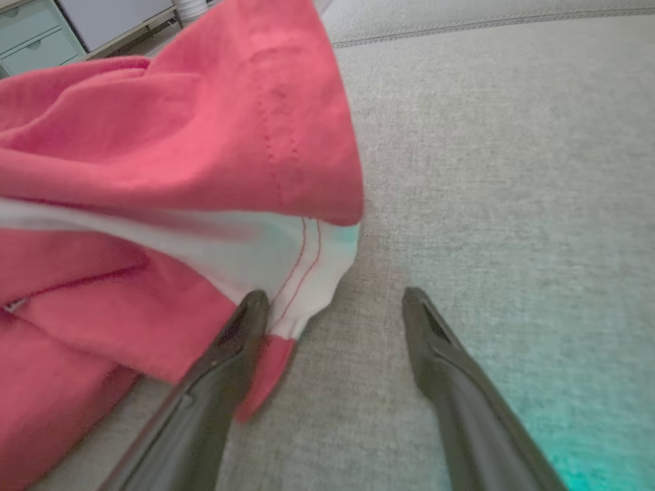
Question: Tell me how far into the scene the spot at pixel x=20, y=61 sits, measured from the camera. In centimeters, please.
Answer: About 163 cm

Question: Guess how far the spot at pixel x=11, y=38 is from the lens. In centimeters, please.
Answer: About 159 cm

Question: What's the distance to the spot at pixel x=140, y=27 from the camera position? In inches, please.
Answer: About 87 in

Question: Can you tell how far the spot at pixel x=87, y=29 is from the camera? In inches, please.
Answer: About 75 in

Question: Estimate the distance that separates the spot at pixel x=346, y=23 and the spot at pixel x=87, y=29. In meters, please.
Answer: About 2.18 m

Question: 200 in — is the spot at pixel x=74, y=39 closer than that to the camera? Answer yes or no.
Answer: Yes

